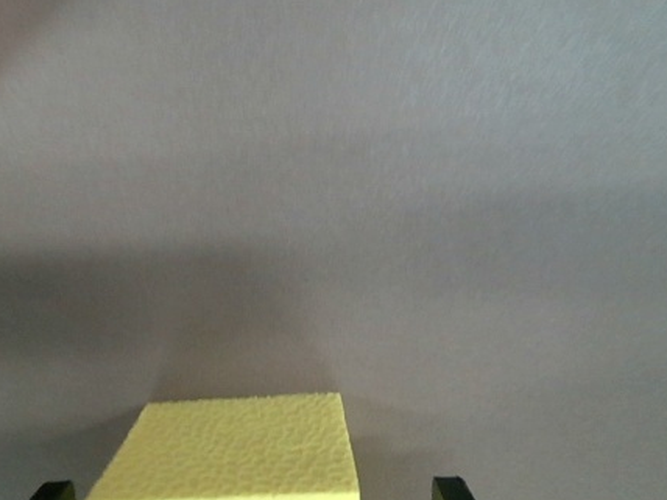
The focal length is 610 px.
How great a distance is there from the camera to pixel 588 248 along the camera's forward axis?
0.600 ft

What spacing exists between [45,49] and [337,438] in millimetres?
134

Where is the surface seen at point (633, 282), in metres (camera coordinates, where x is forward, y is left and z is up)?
(0.185, -0.089, -0.010)

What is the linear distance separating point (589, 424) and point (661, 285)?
4.7cm

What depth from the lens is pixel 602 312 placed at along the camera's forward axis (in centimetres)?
18.6

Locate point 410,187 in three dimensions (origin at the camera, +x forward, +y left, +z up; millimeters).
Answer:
(178, -22, 18)

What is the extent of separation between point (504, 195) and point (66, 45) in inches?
5.22

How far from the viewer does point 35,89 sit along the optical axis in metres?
0.168

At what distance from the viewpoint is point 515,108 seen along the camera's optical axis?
0.580 ft

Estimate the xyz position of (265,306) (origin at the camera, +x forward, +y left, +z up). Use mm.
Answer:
(180, 21, -17)

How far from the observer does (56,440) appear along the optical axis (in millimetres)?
181

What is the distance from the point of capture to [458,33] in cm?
17.3

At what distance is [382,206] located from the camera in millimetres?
178

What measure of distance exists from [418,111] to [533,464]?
11.5 cm

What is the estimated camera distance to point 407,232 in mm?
179

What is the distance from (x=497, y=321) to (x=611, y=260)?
3.8 centimetres

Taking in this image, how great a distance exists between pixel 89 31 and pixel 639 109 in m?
0.158

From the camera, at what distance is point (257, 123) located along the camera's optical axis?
173mm
